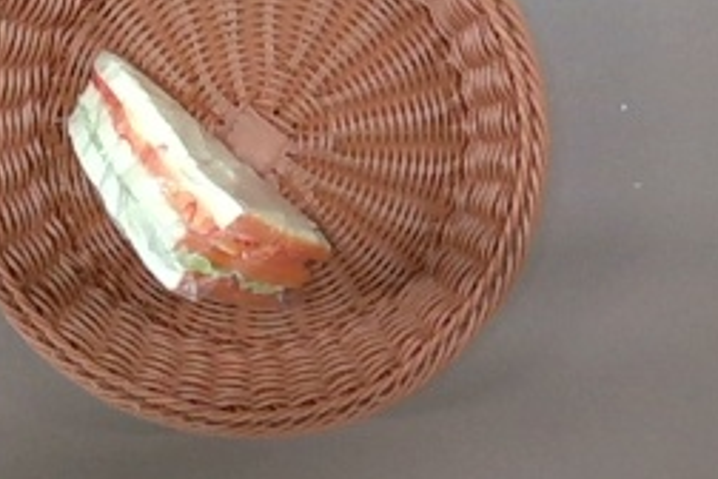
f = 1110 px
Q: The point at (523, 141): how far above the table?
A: It's 2.3 inches up.
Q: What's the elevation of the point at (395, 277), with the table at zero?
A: It's 0.7 inches up.
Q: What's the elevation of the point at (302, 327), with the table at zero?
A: Its height is 0.6 inches.
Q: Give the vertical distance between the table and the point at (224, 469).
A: Its height is 0.0 inches.
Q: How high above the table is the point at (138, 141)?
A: It's 3.0 inches up.
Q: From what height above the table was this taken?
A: It's 23.2 inches up.
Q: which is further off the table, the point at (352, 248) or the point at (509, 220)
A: The point at (509, 220) is higher.
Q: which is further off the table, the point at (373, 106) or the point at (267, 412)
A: The point at (267, 412) is higher.
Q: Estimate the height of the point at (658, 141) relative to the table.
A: Its height is 0.0 inches.
